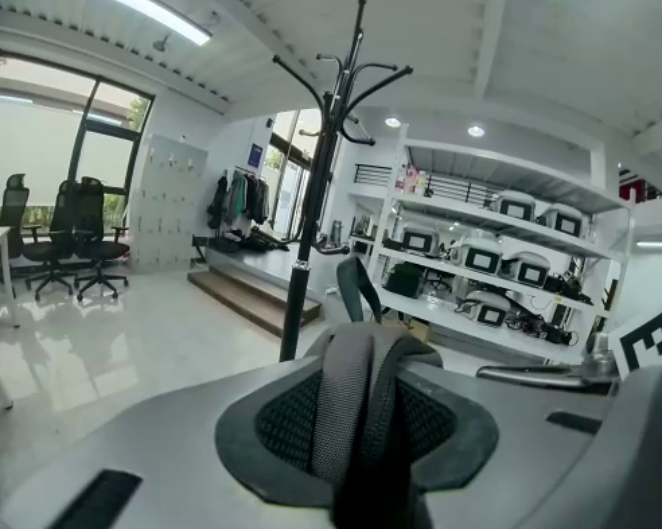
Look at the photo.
Prompt: How far is the grey shoulder strap located at (341, 382) from me, looking through this camera, in feet? Answer in JSON.
Response: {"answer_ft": 0.3}

Prompt: the camera and the spot at (271, 273) more than 6 feet apart? Answer in JSON.
Response: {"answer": true}

Prompt: From where the camera is, is the spot at (163, 263) the more distant one compared to the spot at (217, 175)? Answer in JSON.
Response: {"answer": false}

Prompt: What depth does the camera see the spot at (319, 162) at, in feet? Answer in JSON.
Response: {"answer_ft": 1.6}

